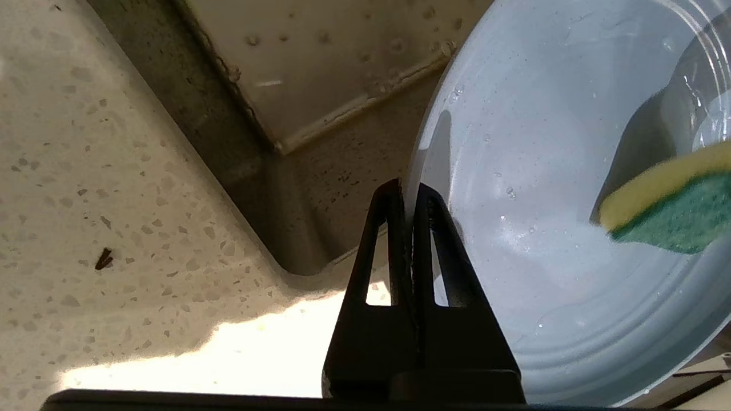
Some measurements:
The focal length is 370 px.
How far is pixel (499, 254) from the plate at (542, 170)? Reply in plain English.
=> As the crow flies, pixel (499, 254) to the plate at (542, 170) is 0.039 meters.
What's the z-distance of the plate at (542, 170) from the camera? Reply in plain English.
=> The image puts the plate at (542, 170) at a depth of 0.154 meters.
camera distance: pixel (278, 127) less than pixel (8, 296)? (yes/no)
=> No.
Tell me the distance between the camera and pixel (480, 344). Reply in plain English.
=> Pixel (480, 344) is at a depth of 0.075 meters.
